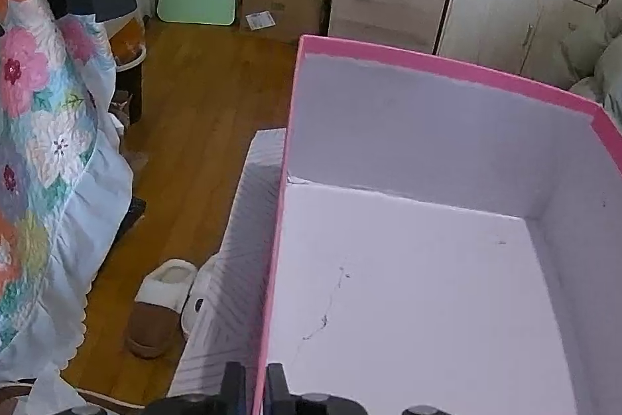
Q: Can the hand, opened 25 centimeters, get around the slipper at pixel 160,299? Return JSON.
A: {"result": true}
Q: Please report the distance between the lens and the pink box. Report lengths in centimeters. Return JSON.
A: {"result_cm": 30.8}
Q: Work out how far the slipper at pixel 160,299 is from the camera's viewpoint. Report lengths in centimeters. Return JSON.
A: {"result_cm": 112.3}
Q: If you stretched a string from the pink box at pixel 477,251 straight to the slipper at pixel 160,299, how long would it be (centimeters)? Return JSON.
A: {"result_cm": 89.4}
